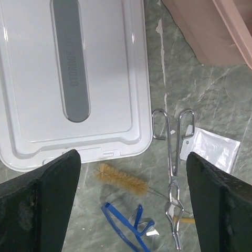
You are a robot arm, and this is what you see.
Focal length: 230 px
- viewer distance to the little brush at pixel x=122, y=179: 34.1 centimetres
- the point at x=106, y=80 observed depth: 32.4 centimetres
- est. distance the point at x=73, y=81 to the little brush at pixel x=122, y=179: 15.8 centimetres
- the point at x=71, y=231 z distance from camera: 35.6 centimetres
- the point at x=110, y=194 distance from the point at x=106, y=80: 17.7 centimetres
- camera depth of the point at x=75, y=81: 31.5 centimetres
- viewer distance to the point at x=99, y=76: 32.1 centimetres
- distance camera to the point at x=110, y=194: 36.2 centimetres
